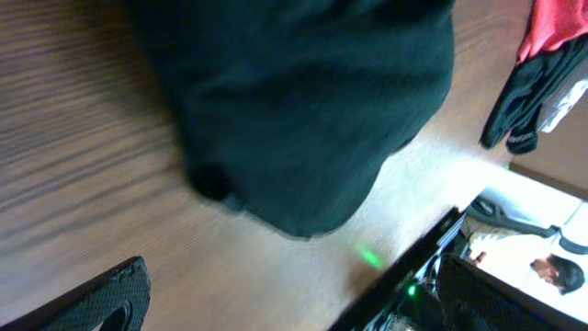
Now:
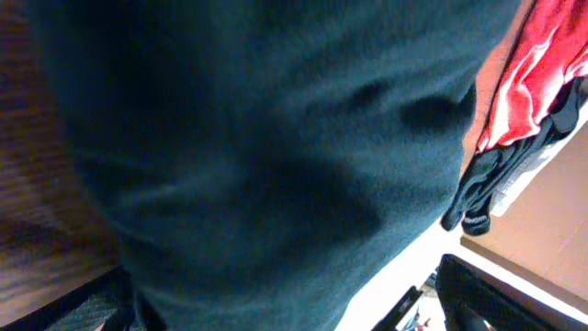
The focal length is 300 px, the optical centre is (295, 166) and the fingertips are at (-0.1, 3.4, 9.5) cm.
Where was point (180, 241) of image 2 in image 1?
[226, 112]
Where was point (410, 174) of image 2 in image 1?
[397, 63]
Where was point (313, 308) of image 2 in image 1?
[331, 170]
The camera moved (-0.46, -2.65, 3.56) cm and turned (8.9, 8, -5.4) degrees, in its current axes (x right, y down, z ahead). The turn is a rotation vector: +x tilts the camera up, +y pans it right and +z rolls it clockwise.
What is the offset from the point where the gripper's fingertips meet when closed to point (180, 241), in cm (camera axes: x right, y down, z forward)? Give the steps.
Same point in image 1: (226, 112)
Lens distortion: small
Without the rotation = (226, 112) rotated by (-8.9, -8, 5.4) degrees = (185, 150)
Parallax in y = 150 - 241 = -91 px
Pixels from centre = 150 - 166 = -16 px
Depth = (focal length * move down - pixels from centre * move ahead) / parallax = (300 * (-2.65) - (-16) * 3.56) / (-91) = (-795 - (-56.96)) / (-91) = -738.04 / (-91) = 8.1 cm
Right of the camera = (x - centre x) * depth / focal length = (180 - 295) * 8.1 / 300 = -3.1 cm
Down from the camera = (y - centre y) * depth / focal length = (241 - 166) * 8.1 / 300 = 2.0 cm
From the fingertips = (right, down, depth) - fingertips = (-3.1, 2.0, 8.1) - (-0.1, 3.4, 9.5) = (-3.0, -1.4, -1.4) cm
Is that point where the fingertips would close? maybe
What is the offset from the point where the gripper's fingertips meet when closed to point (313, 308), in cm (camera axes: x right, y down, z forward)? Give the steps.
Same point in image 1: (331, 170)
Lens distortion: small
Without the rotation = (331, 170) rotated by (-8.9, -8, 5.4) degrees = (286, 218)
Parallax in y = 218 - 308 = -90 px
Pixels from centre = 218 - 166 = 52 px
Depth = (focal length * move down - pixels from centre * move ahead) / parallax = (300 * (-2.65) - 52 * 3.56) / (-90) = (-795 - 185.12) / (-90) = -980.12 / (-90) = 10.9 cm
Right of the camera = (x - centre x) * depth / focal length = (313 - 295) * 10.9 / 300 = 0.7 cm
Down from the camera = (y - centre y) * depth / focal length = (308 - 166) * 10.9 / 300 = 5.2 cm
From the fingertips = (right, down, depth) - fingertips = (0.7, 5.2, 10.9) - (-0.1, 3.4, 9.5) = (0.8, 1.8, 1.4) cm
Is that point where the fingertips would close? no
